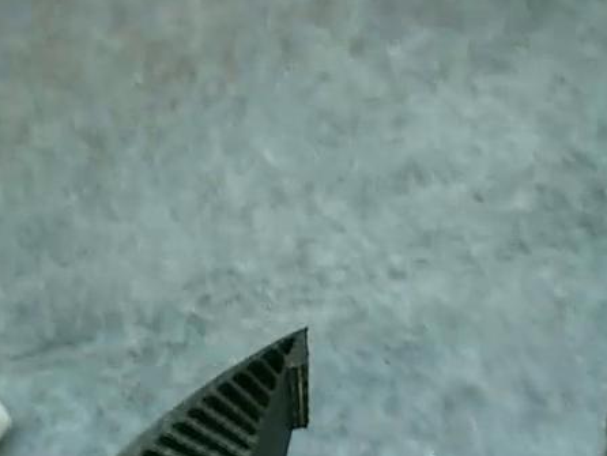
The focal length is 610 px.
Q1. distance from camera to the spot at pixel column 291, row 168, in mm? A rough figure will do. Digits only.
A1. 217

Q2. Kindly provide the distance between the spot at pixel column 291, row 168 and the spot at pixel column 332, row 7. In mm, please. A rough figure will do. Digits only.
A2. 67

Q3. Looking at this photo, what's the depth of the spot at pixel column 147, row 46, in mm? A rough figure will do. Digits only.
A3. 259

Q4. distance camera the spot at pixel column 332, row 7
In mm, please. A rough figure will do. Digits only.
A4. 237

